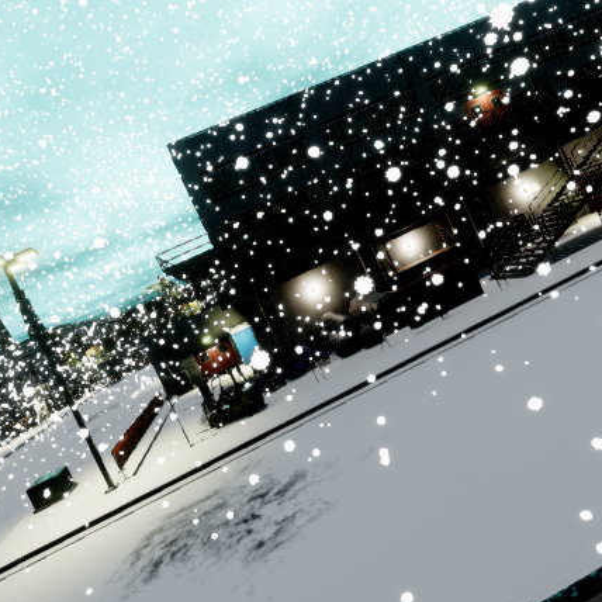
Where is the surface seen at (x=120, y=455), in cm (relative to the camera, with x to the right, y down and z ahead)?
(-830, 702, 2095)

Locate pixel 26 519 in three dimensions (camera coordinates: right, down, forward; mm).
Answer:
(-11698, 9251, 19511)

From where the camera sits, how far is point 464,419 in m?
11.4

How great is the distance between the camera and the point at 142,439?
968 inches

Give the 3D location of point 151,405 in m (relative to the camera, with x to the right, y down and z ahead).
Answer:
(-9.63, 6.66, 29.18)

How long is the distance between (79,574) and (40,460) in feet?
87.0

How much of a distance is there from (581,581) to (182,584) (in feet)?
34.5

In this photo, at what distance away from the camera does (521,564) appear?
6.65 metres

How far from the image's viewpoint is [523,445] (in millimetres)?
9329

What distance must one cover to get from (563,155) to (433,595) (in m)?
32.0

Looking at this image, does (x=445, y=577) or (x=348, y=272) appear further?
(x=348, y=272)

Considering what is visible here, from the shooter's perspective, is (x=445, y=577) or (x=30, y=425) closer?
(x=445, y=577)

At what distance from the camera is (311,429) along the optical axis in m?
15.5

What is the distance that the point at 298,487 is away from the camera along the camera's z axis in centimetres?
1194

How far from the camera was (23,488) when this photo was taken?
27595 mm

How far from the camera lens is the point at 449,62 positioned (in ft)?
96.6

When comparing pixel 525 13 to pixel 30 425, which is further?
pixel 30 425

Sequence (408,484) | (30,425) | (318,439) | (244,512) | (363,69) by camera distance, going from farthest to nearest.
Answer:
(30,425)
(363,69)
(318,439)
(244,512)
(408,484)

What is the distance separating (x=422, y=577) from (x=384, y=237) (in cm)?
2359

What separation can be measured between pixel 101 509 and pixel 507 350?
49.3ft

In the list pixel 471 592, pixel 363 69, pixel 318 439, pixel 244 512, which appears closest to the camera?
pixel 471 592

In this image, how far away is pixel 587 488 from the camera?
746cm

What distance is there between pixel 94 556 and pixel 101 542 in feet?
2.55
